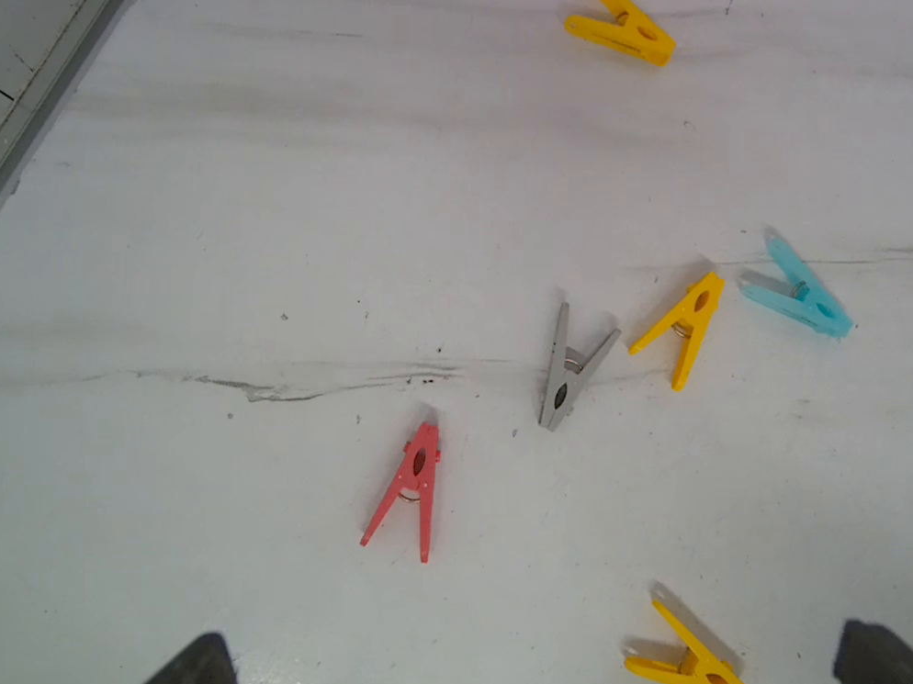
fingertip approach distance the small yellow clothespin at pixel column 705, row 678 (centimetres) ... 11
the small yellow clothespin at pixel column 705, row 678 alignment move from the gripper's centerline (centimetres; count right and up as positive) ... (9, -18)
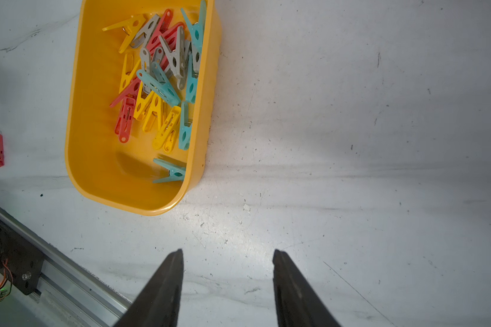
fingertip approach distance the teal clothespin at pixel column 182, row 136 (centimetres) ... 17
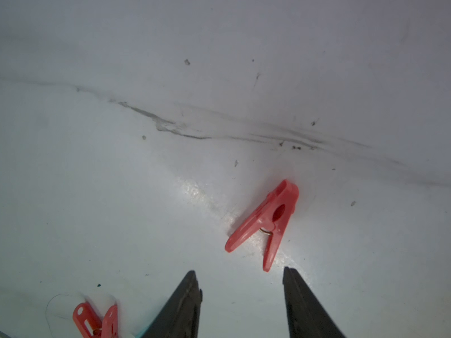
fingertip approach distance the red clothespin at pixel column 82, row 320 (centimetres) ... 2
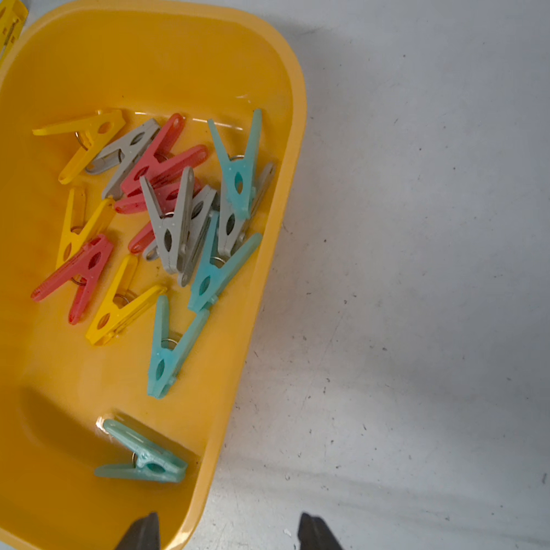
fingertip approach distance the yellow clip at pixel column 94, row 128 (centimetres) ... 19
